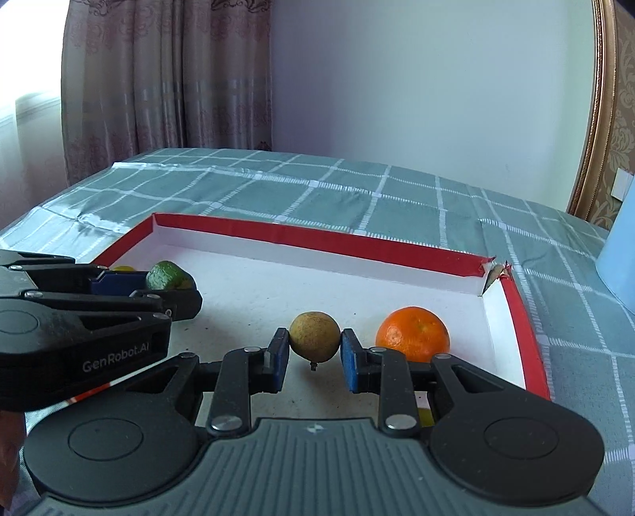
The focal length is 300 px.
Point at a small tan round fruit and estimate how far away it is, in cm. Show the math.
Position in the image: (314, 332)
Edge pixels: (296, 317), (333, 355)
Size in the image = √((333 - 296)² + (355 - 317)²) = 53 px
True size ≈ 2.5 cm
Depth = focal length × true size / size in the image = 300 × 2.5 / 53 = 14.2 cm
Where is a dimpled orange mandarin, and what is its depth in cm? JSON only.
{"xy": [411, 330], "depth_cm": 15.3}
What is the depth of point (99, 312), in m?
0.088
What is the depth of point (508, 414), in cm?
5.1
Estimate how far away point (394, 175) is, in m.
0.475
